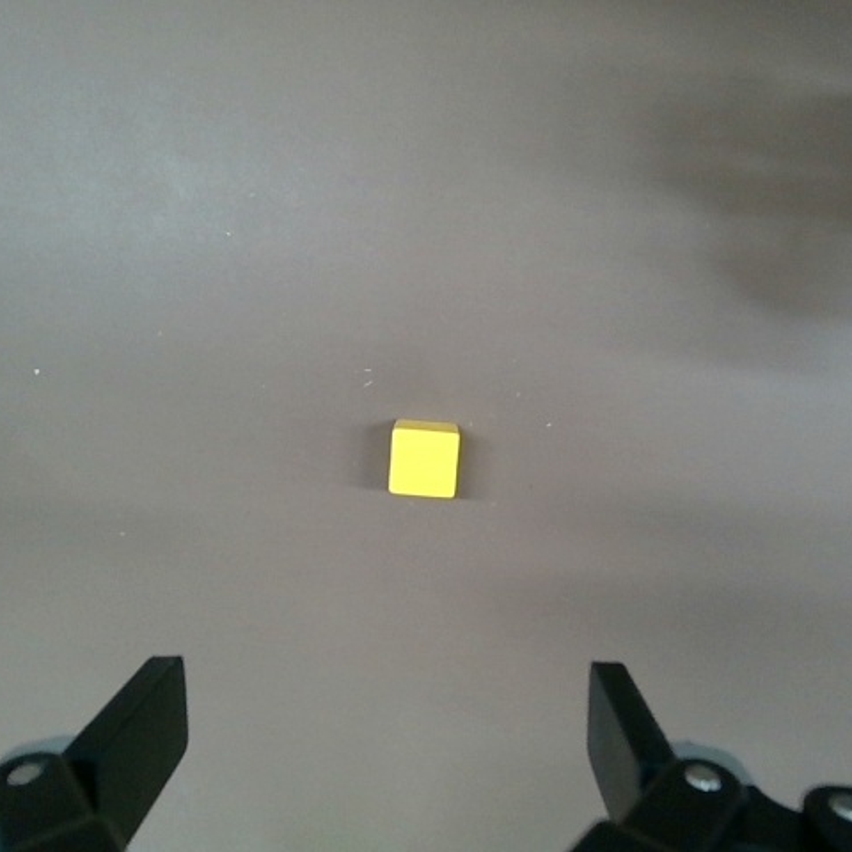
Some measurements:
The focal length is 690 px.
A gripper closing on the yellow block at (425,448) needs an opening of about 5 cm.
